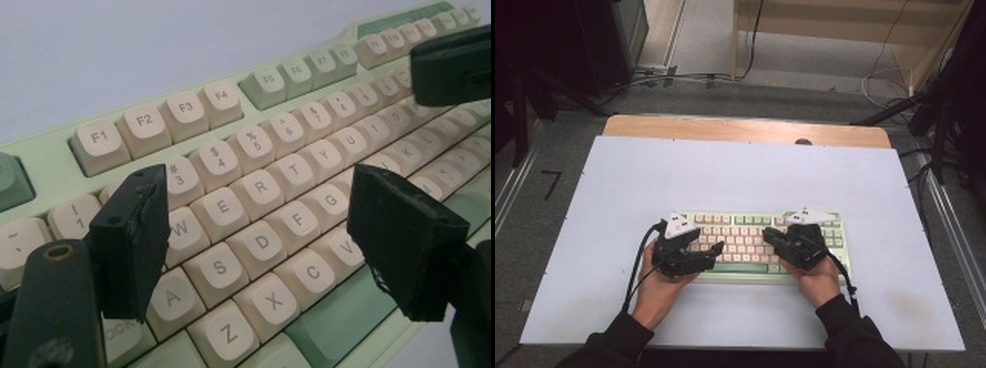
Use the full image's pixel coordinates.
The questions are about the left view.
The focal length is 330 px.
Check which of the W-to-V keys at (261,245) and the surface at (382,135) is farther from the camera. The surface at (382,135)
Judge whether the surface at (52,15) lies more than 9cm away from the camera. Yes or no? Yes
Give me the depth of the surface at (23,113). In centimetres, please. 16.6cm
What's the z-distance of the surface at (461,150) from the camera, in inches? 7.1in
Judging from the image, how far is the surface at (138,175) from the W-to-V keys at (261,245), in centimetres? 5.4cm
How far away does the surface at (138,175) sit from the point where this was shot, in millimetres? 88mm
